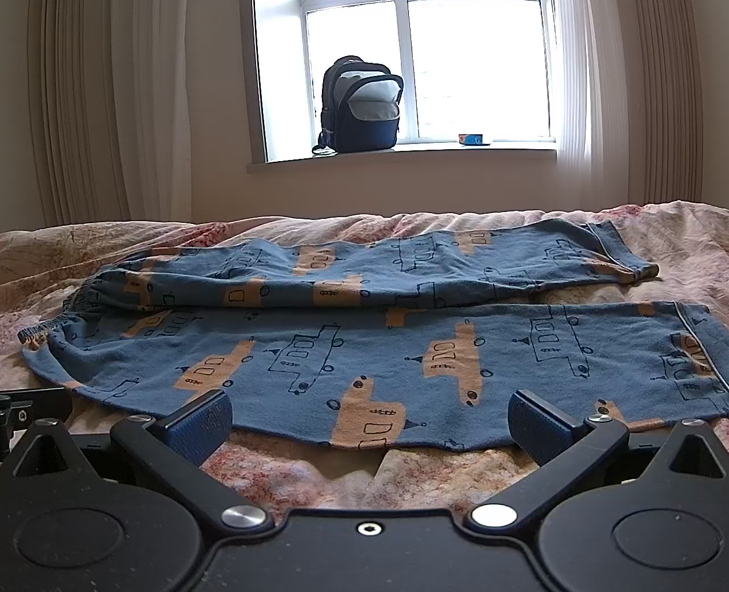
Prompt: Which is the more distant of pixel (307, 453) and pixel (286, 144)?
Response: pixel (286, 144)

Prompt: Is pixel (75, 98) less than 8 feet from the camera?
Response: yes

Prompt: What depth does the camera see pixel (304, 177) at?
Response: 5.8 feet

Prompt: Estimate how far from the lens pixel (193, 480) is.
Response: 0.2 feet

Prompt: Calculate the distance from pixel (307, 453) to pixel (304, 177).
Response: 5.3 feet

